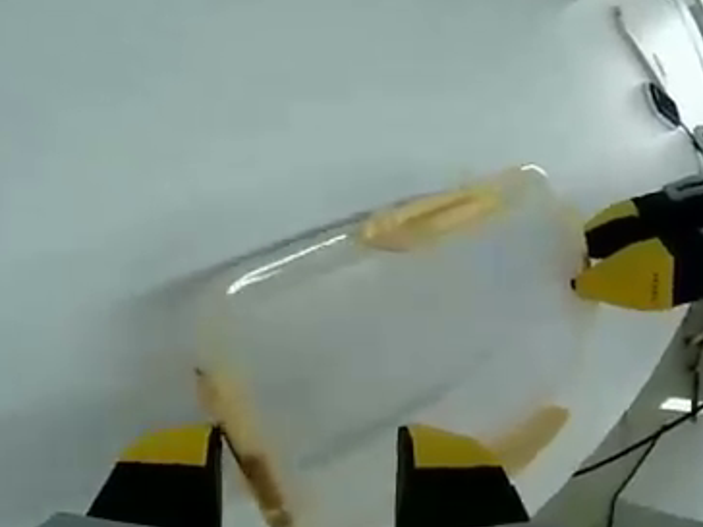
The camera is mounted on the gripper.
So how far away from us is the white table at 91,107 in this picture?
Roughly 15.3 cm from the viewpoint.

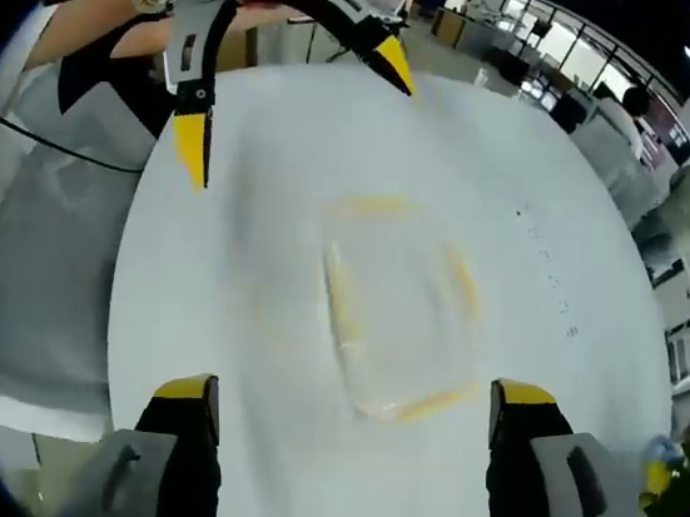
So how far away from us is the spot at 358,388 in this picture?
Roughly 22.6 cm from the viewpoint.

